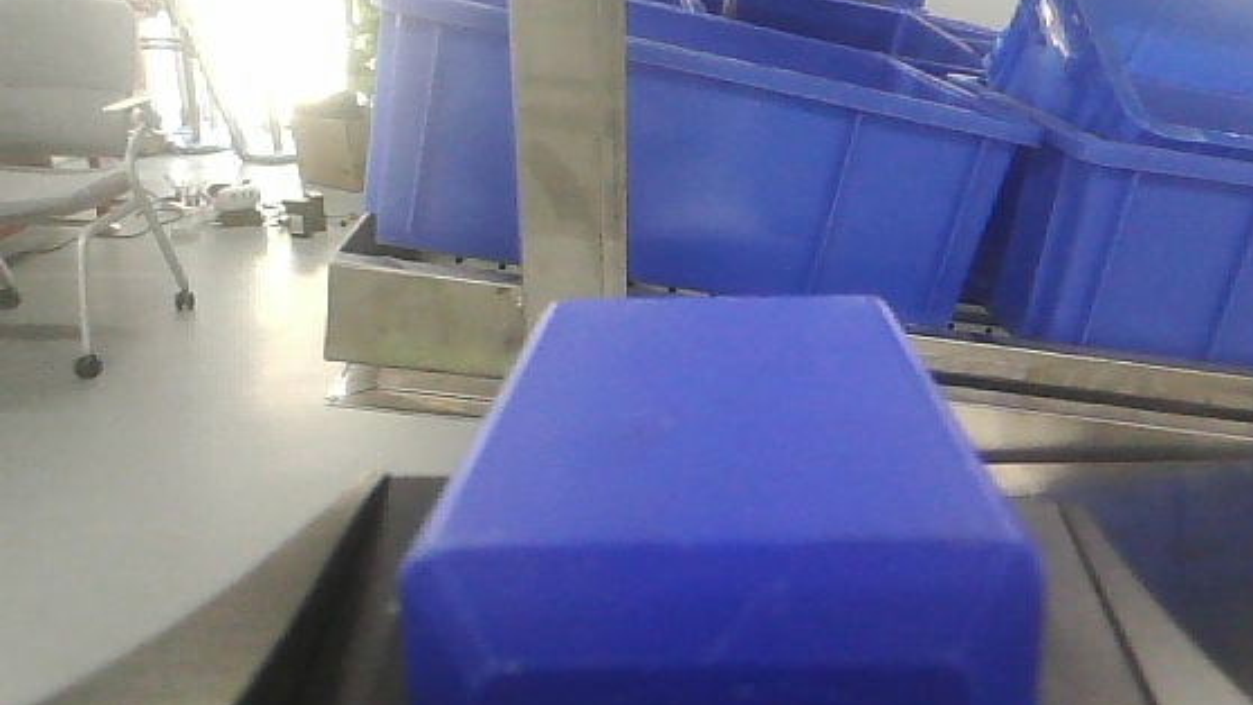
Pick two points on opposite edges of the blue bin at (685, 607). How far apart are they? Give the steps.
True span ≈ 4.2 cm
Edges: (403, 607), (1040, 607)
Span in pixels = 1040 − 403 = 637 px
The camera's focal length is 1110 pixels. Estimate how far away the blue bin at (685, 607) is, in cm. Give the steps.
Distance from the camera = focal length × true span / span in pixels = 1110 × 4.2 / 637 = 7.3 cm
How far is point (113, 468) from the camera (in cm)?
211.4
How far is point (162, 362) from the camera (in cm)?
259.0
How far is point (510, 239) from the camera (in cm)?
73.6
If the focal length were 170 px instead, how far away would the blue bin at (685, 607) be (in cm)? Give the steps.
Distance from the camera = focal length × true span / span in pixels = 170 × 4.2 / 637 = 1.1 cm
